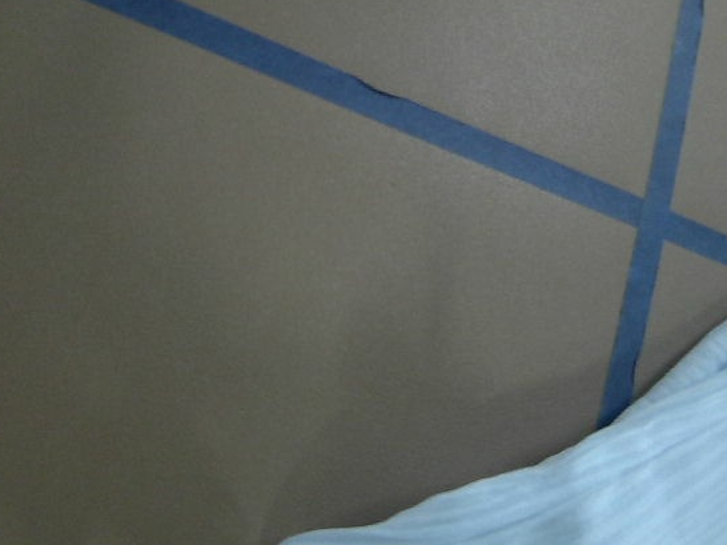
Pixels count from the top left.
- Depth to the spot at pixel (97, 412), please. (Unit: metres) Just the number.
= 0.144
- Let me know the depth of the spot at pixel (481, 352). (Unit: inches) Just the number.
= 6.7
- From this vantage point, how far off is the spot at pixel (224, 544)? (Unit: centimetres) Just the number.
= 14.6
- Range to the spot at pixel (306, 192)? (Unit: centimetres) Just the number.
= 16.3
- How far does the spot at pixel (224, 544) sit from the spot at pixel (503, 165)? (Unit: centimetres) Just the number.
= 12.5
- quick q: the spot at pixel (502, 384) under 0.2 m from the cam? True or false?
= True.
